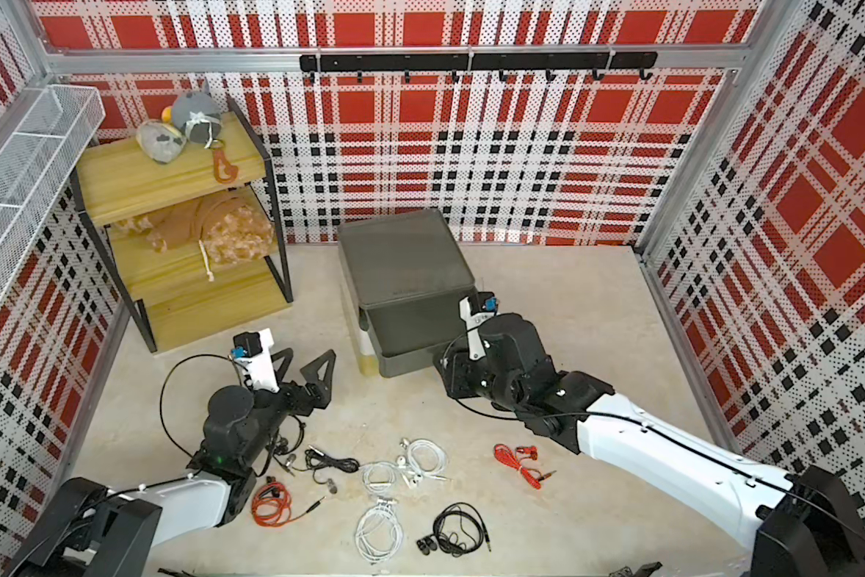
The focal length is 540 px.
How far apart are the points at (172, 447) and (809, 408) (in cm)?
93.7
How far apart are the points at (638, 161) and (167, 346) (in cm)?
102.9
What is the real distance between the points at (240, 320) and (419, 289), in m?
0.418
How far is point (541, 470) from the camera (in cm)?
90.2
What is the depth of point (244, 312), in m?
1.119
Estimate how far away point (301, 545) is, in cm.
83.8
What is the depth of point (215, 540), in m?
0.843
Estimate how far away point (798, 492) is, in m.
0.449
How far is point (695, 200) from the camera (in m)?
1.110
